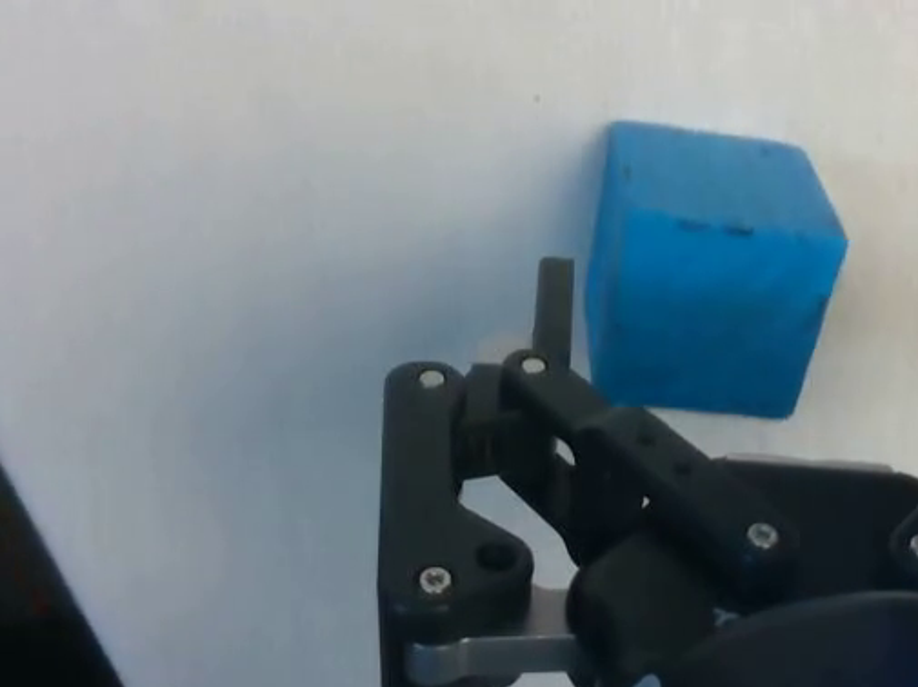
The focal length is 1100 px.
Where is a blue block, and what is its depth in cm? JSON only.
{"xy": [720, 244], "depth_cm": 23.2}
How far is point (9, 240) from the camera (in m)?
0.28
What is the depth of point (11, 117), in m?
0.26
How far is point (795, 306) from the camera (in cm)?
24.2
